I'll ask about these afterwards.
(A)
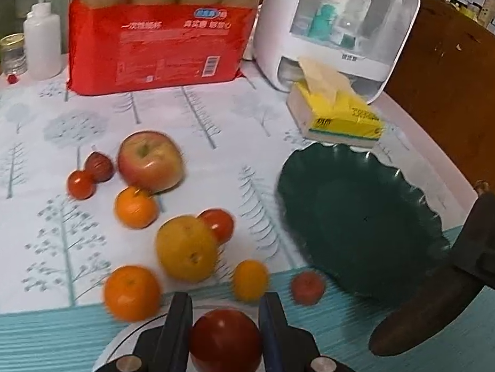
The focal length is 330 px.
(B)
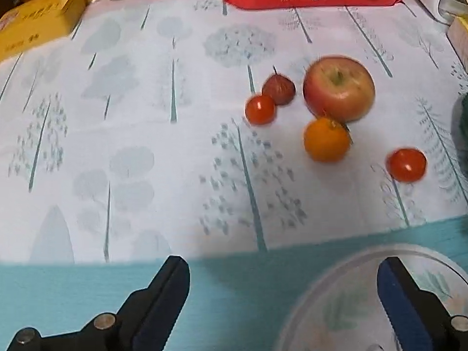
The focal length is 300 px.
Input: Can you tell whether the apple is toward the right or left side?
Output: right
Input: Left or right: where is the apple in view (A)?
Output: left
